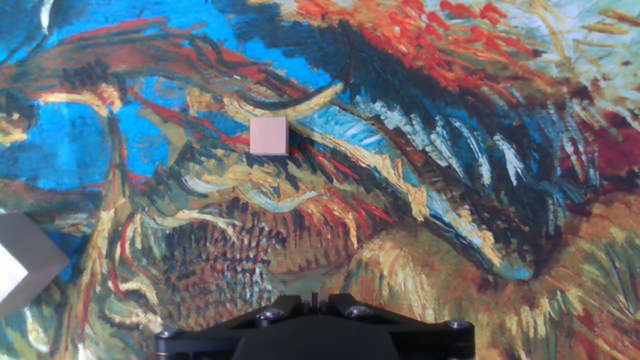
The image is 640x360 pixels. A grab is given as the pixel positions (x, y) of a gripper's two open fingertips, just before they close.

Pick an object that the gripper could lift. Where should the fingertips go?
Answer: [[241, 138], [301, 138]]

